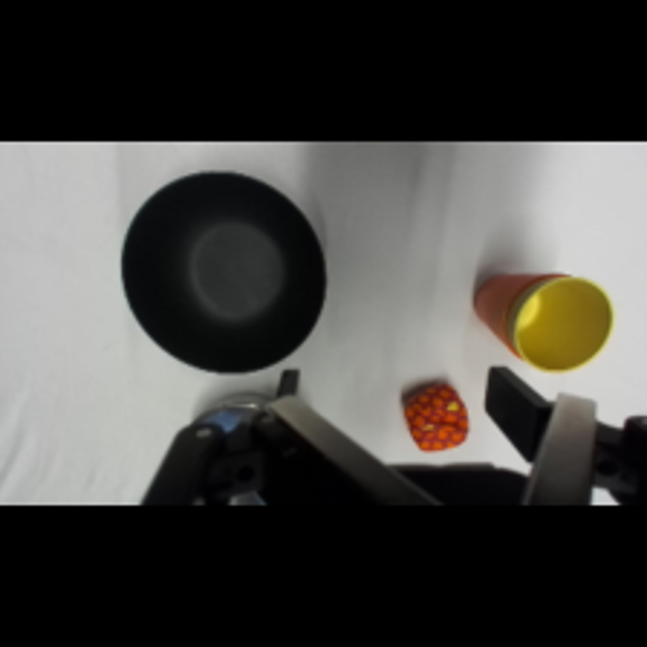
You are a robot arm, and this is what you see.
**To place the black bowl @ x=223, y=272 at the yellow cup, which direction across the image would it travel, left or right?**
right

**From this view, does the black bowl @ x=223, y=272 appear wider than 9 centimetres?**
Yes.

